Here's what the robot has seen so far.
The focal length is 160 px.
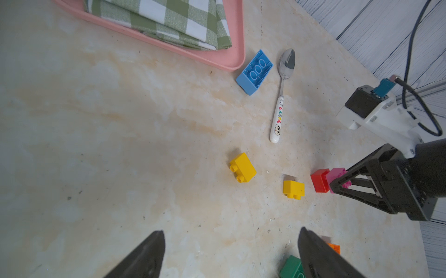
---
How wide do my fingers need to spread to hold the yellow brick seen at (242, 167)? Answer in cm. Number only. 2.5
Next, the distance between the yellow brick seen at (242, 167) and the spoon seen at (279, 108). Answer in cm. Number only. 12.8
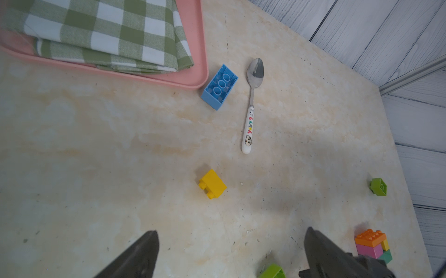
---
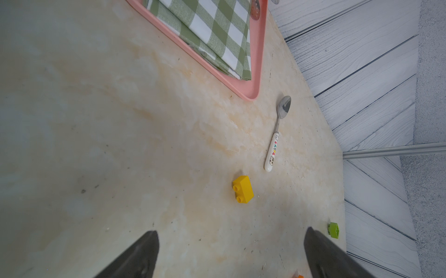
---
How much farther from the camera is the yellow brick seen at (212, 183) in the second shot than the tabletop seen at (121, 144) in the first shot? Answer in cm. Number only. 5.0
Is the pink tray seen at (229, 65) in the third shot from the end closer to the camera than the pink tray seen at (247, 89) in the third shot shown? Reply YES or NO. YES
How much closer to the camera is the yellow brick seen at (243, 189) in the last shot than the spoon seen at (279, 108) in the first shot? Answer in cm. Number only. 4.9
